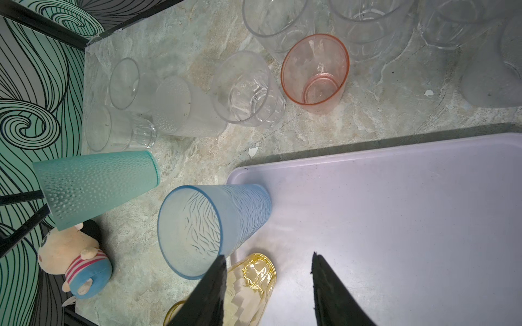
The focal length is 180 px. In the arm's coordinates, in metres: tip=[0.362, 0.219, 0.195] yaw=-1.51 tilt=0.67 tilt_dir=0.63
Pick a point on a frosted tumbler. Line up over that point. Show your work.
Frosted tumbler: at (186, 107)
Where the gripper would land: (316, 207)
Gap right in the image ≈ -0.150 m
Gap up in the image ≈ 0.128 m
Image right, in the arm's axes = (cos(yaw), sin(yaw)) = (cos(-1.51), sin(-1.51)) = (0.061, -0.998)
Image up, in the arm's axes = (-sin(yaw), cos(yaw)) = (0.998, 0.061)
Move = gap right × image right + gap up × image up = -0.150 × (0.061, -0.998) + 0.128 × (0.998, 0.061) = (0.119, 0.158) m
New position = tip + move = (0.362, 0.219) + (0.119, 0.158) = (0.481, 0.377) m
Distance to move = √(0.119² + 0.158²) = 0.198 m
Lined up to begin with (within 0.02 m)? 0.198 ≥ 0.02, so no
